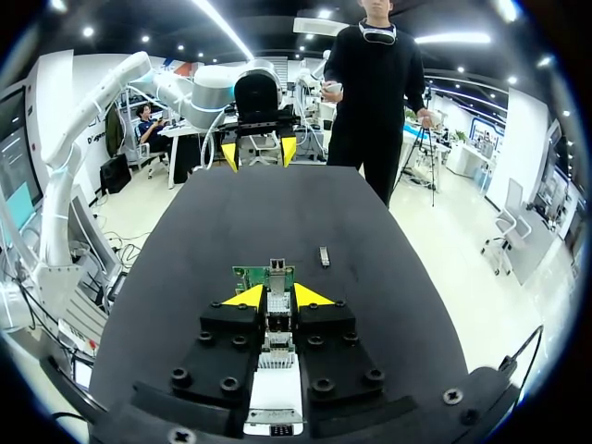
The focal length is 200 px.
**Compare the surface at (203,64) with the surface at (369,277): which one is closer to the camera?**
the surface at (369,277)

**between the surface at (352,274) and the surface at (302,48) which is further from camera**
the surface at (302,48)

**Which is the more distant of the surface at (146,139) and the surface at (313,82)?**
the surface at (146,139)

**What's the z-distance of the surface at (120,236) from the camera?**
4.9 feet

